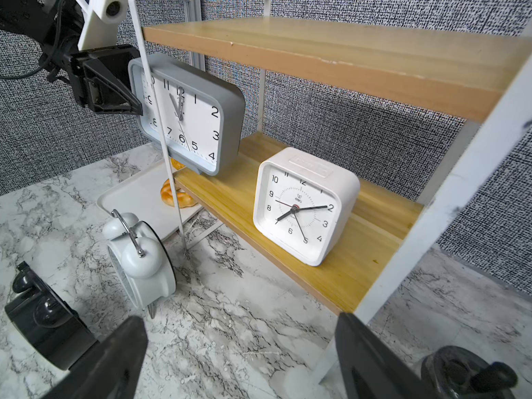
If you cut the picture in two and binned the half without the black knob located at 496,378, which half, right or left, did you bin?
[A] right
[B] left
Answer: [B] left
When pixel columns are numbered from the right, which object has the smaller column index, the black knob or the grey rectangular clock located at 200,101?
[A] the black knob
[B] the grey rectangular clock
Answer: [A] the black knob
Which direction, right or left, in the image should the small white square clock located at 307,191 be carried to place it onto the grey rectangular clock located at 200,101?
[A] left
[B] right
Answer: [A] left
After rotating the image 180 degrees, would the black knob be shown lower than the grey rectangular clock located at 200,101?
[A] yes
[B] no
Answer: [B] no
